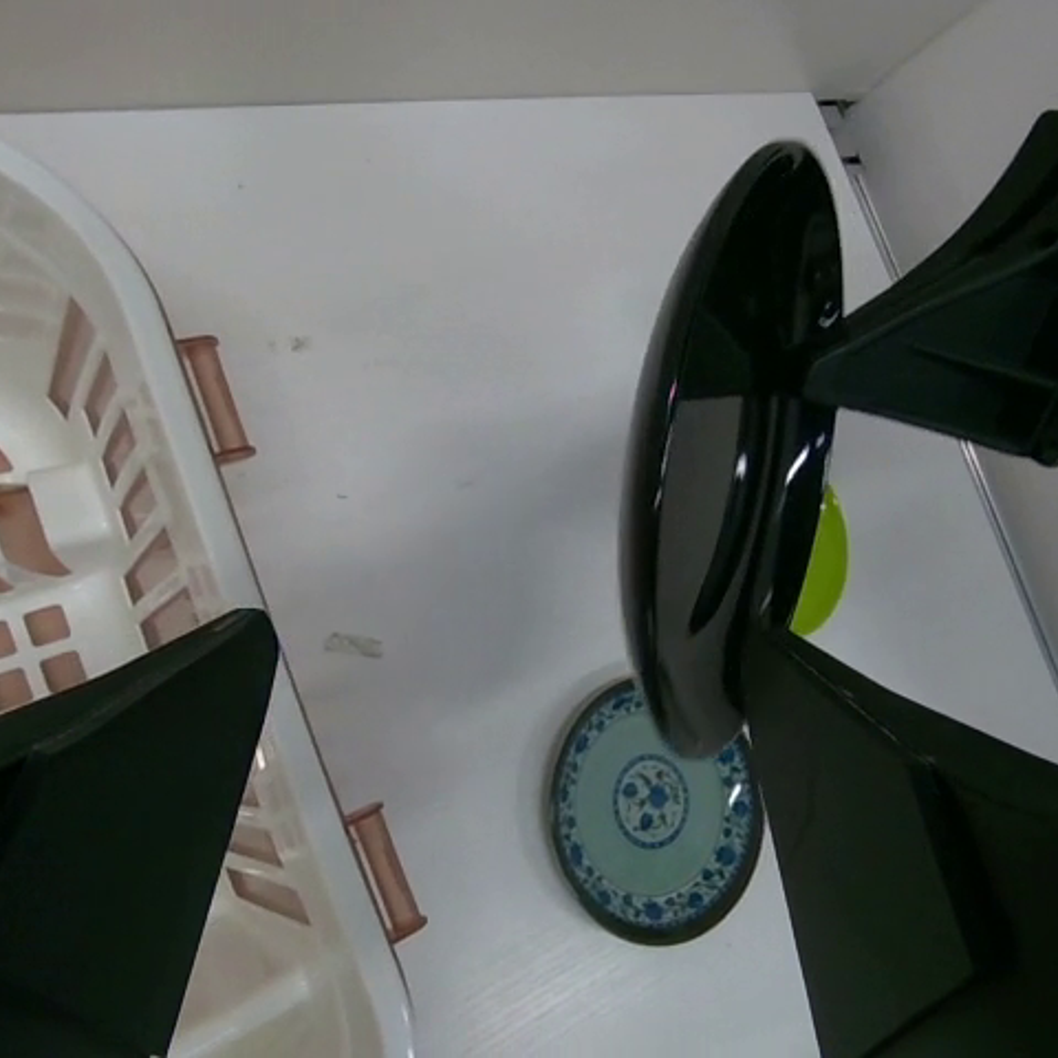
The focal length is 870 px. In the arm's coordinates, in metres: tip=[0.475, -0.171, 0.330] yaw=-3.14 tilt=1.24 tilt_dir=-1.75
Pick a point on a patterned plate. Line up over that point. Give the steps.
Patterned plate: at (657, 832)
Spot straight below the gripper: (300, 713)
Gap right in the picture ≈ 0.250 m
Gap up in the picture ≈ -0.038 m
Picture right, in the arm's axes = (cos(yaw), sin(yaw)) = (cos(-3.14), sin(-3.14)) = (-1.000, -0.002)
Picture up, in the arm's axes = (-sin(yaw), cos(yaw)) = (0.002, -1.000)
Move = gap right × picture right + gap up × picture up = 0.250 × (-1.000, -0.002) + (-0.038) × (0.002, -1.000) = (-0.250, 0.037) m
Goal = tip + move = (0.475, -0.171) + (-0.250, 0.037) = (0.225, -0.134) m
Length of the move = √((-0.250)² + 0.037²) = 0.253 m
Lined up to begin with (within 0.02 m)? 0.253 ≥ 0.02, so no
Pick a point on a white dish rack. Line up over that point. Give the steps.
White dish rack: at (36, 523)
Spot straight below the gripper: (300, 713)
Gap right in the picture ≈ -0.090 m
Gap up in the picture ≈ 0.081 m
Picture right, in the arm's axes = (cos(yaw), sin(yaw)) = (cos(-3.14), sin(-3.14)) = (-1.000, -0.002)
Picture up, in the arm's axes = (-sin(yaw), cos(yaw)) = (0.002, -1.000)
Move = gap right × picture right + gap up × picture up = -0.090 × (-1.000, -0.002) + 0.081 × (0.002, -1.000) = (0.090, -0.081) m
Goal = tip + move = (0.475, -0.171) + (0.090, -0.081) = (0.565, -0.252) m
Length of the move = √(0.090² + (-0.081)²) = 0.121 m
Lined up to begin with (within 0.02 m)? 0.121 ≥ 0.02, so no
